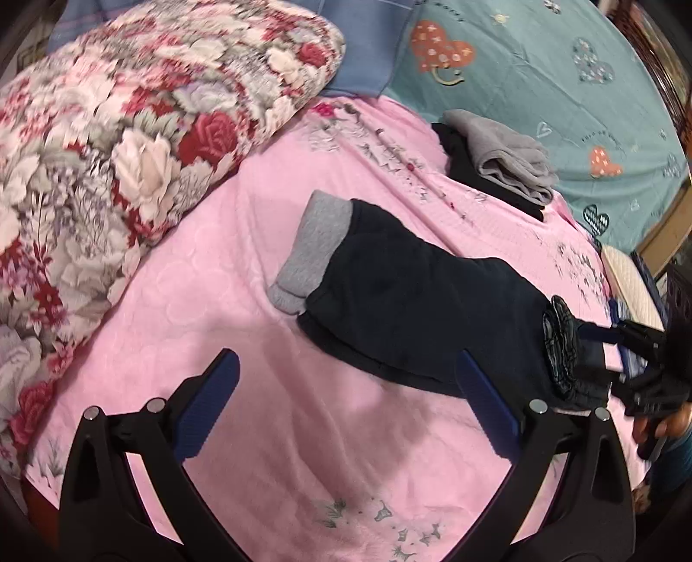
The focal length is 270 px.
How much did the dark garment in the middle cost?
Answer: The photo doesn't show what the garment cost, so I can't tell.
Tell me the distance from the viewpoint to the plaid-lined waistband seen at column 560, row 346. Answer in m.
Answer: It's 0.238 metres away.
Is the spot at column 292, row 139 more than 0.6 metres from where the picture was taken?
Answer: no
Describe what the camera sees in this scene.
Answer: A dark garment with a grey band at one end lies on a pink sheet, with the two jaws of a gripper in the foreground. A bulky floral bundle is on the left, and a small pile of grey and black cloth sits near a teal fabric with hearts at the back. Another black gripper and part of a hand show at the right edge.
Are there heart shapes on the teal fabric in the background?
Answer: Yes, there are.
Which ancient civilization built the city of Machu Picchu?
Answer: Machu Picchu was built by the Inca.
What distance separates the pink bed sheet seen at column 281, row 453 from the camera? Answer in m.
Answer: Its depth is about 0.128 metres.
